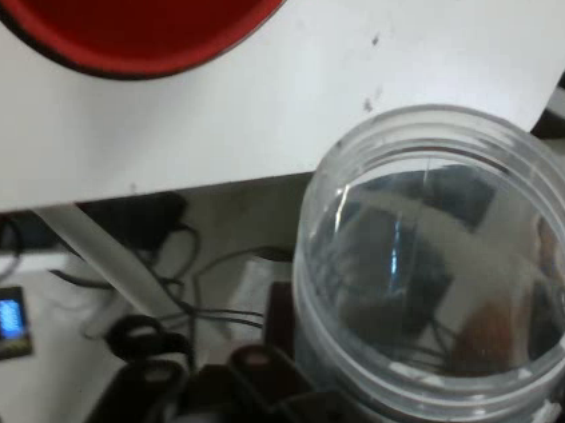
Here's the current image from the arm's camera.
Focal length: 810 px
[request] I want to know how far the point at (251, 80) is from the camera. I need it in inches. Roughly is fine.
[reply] 16 inches
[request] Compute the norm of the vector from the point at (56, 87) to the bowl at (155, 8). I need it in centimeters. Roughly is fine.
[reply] 6 centimeters
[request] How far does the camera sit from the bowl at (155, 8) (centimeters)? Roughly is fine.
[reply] 29 centimeters
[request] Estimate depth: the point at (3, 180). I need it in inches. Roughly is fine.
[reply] 13 inches
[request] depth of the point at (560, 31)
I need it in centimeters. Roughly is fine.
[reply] 65 centimeters
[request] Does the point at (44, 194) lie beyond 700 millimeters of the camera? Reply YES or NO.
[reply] NO
